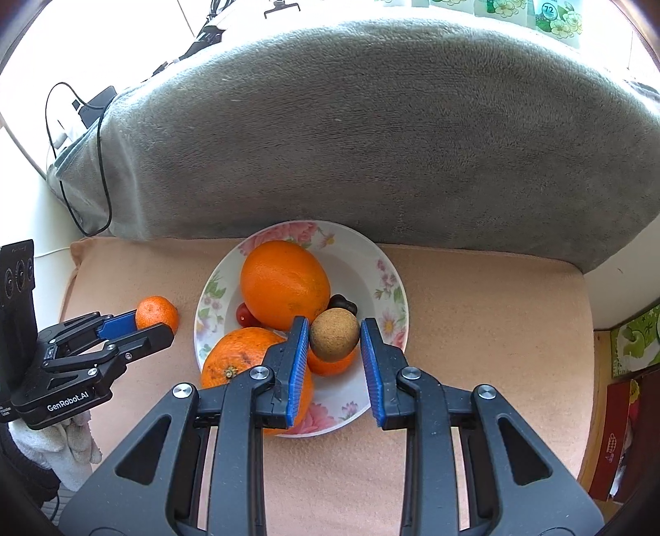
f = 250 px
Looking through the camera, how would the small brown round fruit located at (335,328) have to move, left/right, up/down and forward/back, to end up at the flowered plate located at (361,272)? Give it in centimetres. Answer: Right by 2.2 cm, up by 2.0 cm, forward by 9.1 cm.
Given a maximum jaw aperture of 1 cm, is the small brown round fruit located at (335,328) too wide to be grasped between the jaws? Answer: Yes.
